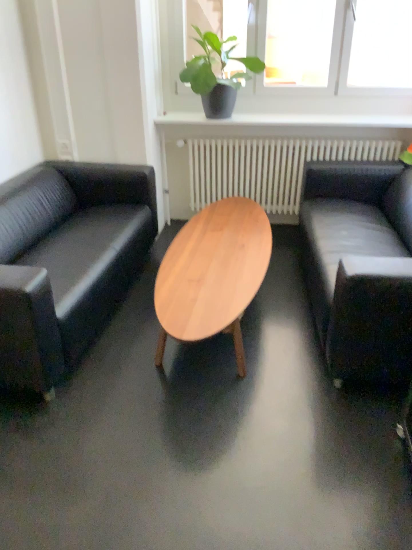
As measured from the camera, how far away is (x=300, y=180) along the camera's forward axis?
11.5 feet

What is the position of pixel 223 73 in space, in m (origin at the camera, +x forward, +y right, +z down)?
(3.38, 0.13, -1.43)

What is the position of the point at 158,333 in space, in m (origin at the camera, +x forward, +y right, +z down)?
(2.45, -0.25, 0.34)

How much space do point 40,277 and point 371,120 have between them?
2.72 m

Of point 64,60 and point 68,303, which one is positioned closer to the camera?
point 68,303

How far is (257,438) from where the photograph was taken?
6.37ft

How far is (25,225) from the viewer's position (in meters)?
2.75

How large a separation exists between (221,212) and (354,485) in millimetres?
1824

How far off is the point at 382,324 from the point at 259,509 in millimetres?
872

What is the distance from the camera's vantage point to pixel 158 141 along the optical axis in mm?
3607

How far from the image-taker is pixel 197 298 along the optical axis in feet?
6.96

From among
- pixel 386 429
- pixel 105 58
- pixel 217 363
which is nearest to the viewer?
pixel 386 429

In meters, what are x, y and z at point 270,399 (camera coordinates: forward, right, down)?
(2.13, 0.30, 0.60)

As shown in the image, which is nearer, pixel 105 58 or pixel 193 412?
pixel 193 412

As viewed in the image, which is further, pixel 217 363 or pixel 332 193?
pixel 332 193

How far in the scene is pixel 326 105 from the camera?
3570mm

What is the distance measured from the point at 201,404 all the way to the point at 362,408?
2.40 ft

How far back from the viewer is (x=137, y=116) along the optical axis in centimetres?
336

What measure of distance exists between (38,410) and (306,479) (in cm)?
120

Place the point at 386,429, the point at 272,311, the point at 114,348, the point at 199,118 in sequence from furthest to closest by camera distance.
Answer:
the point at 199,118 → the point at 272,311 → the point at 114,348 → the point at 386,429

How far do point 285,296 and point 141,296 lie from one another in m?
0.95

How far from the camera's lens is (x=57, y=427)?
201 centimetres

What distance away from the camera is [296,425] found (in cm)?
200
